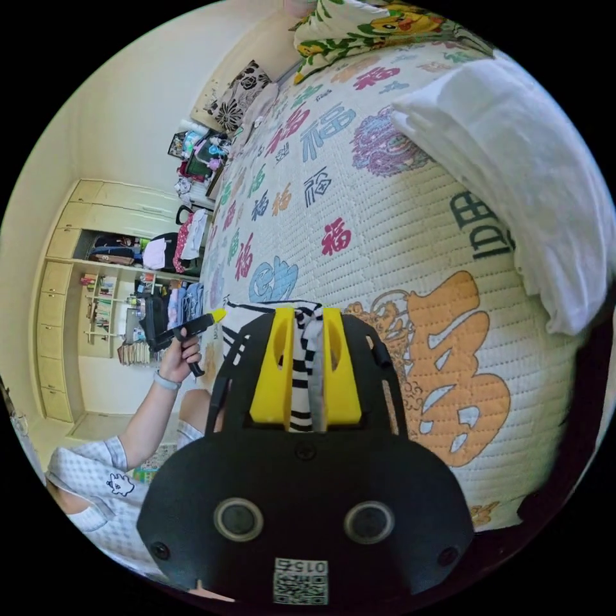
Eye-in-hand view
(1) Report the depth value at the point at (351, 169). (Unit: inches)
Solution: Approximately 7.4 in.
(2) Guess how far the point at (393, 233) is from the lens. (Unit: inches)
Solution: Approximately 5.8 in.
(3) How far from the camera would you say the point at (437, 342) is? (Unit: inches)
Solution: Approximately 4.4 in.
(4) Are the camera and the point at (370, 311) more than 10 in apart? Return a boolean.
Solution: False
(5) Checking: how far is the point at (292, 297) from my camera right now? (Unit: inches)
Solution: Approximately 9.8 in.
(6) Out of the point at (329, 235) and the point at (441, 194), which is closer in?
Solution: The point at (441, 194).
